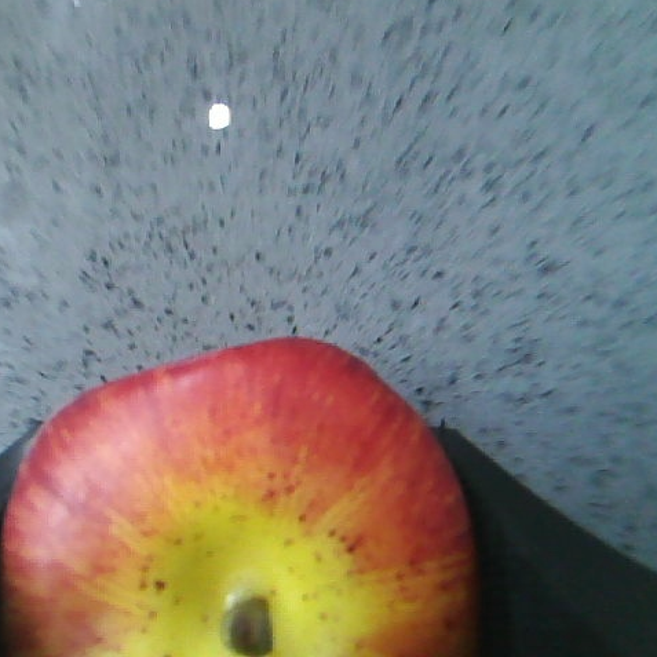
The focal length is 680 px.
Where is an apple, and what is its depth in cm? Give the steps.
Position in the image: (248, 499)
Endpoints: (10, 497), (462, 497)
Span in pixels = 462 - 10 = 452 px
True span ≈ 5.7 cm
Distance from the camera = focal length * true span / span in pixels = 680 * 5.7 / 452 = 8.6 cm
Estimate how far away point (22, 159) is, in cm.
18.9
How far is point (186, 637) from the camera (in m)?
0.077
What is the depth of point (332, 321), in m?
0.181
